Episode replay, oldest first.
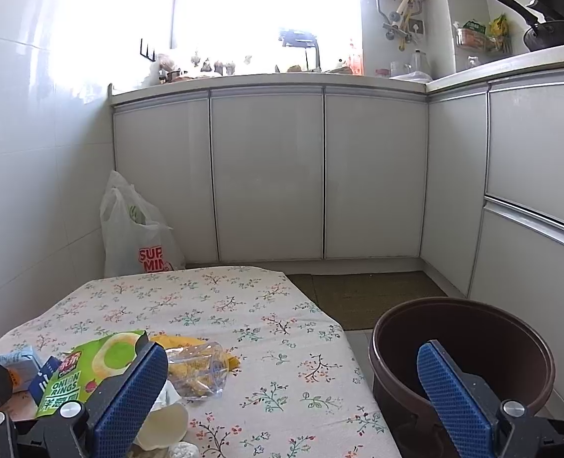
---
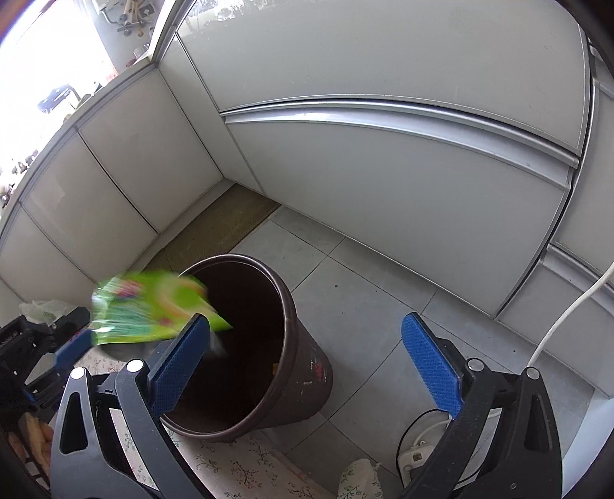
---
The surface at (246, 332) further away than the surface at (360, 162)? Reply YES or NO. YES
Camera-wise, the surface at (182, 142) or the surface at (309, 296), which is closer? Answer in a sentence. Of the surface at (182, 142) and the surface at (309, 296), the shallower in depth is the surface at (309, 296).
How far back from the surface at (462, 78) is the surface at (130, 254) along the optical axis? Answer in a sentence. In this image, the surface at (130, 254) is behind the surface at (462, 78) by roughly 0.722 meters.
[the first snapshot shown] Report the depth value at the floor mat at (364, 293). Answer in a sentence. The range from the camera to the floor mat at (364, 293) is 1.054 meters.
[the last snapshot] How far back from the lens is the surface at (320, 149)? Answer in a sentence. Relative to the camera, the surface at (320, 149) sits at a depth of 0.362 meters.
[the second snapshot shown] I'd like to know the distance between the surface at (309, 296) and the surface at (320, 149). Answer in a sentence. The segment joining the surface at (309, 296) and the surface at (320, 149) has a length of 0.349 meters.
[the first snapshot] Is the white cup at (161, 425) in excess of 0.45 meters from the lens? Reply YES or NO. NO
